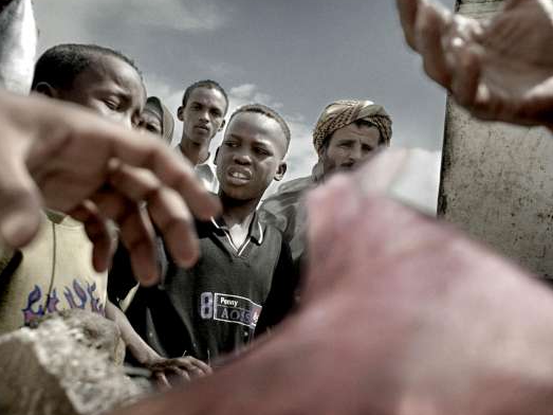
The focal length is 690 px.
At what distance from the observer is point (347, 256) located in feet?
2.43

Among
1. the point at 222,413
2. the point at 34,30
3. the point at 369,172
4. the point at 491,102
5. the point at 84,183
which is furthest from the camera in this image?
the point at 34,30

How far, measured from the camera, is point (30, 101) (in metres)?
0.90

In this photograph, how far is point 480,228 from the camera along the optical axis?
4.71 m

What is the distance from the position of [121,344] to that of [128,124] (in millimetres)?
905

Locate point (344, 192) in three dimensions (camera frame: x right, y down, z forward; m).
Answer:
(0.08, -0.02, 0.81)

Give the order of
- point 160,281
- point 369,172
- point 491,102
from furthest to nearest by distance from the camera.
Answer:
point 160,281 → point 491,102 → point 369,172

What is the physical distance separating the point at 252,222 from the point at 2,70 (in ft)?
5.68

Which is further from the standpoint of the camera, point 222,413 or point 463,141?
point 463,141

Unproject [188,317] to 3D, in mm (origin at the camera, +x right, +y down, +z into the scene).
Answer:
(-365, 454, 2857)

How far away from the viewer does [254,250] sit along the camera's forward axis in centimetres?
327

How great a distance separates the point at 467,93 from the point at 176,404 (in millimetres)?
919

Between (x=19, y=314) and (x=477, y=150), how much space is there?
12.0 ft

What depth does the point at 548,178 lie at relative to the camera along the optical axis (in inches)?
181

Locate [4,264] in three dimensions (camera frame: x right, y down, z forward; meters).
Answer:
(-0.76, 0.16, 1.90)

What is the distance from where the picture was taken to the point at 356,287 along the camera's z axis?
692mm

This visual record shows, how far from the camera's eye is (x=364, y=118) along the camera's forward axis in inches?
171

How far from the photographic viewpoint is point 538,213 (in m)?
4.59

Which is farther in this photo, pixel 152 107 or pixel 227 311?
pixel 152 107

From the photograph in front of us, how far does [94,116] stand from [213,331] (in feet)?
6.46

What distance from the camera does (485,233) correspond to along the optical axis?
470 cm

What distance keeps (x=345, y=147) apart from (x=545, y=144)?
140 centimetres

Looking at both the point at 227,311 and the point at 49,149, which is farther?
the point at 227,311
